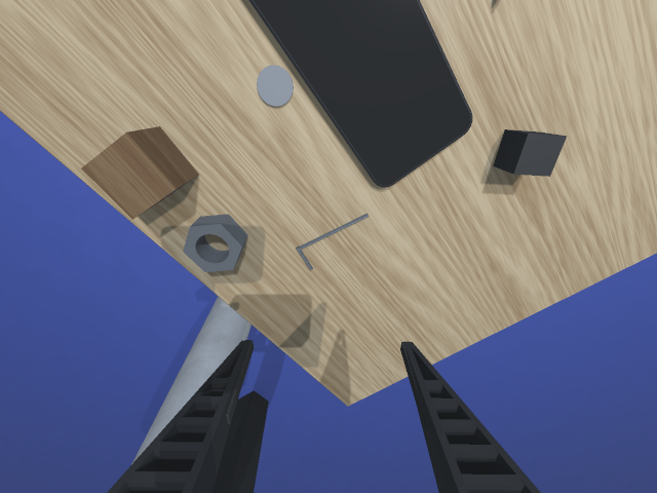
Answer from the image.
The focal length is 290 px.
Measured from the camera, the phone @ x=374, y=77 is 0.176 m away.
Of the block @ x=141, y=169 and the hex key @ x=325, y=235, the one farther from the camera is the hex key.
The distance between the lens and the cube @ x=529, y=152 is 0.182 m.
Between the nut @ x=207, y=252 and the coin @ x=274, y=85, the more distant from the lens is the nut.
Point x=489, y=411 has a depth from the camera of 1.350 m.
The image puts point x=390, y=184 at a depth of 0.207 m.
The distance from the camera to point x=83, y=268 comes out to 0.939 m.
